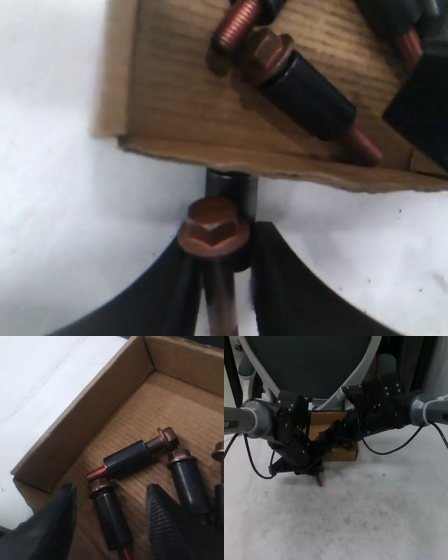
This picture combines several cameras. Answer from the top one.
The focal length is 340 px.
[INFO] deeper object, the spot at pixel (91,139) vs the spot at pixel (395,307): The spot at pixel (395,307).
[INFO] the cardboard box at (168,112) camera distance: 111 mm.
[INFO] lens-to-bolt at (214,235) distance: 93 mm.
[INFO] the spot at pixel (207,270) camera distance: 98 mm.
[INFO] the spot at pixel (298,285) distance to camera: 78 mm.
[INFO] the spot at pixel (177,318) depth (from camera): 64 mm.
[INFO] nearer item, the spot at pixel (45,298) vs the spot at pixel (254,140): The spot at pixel (45,298).
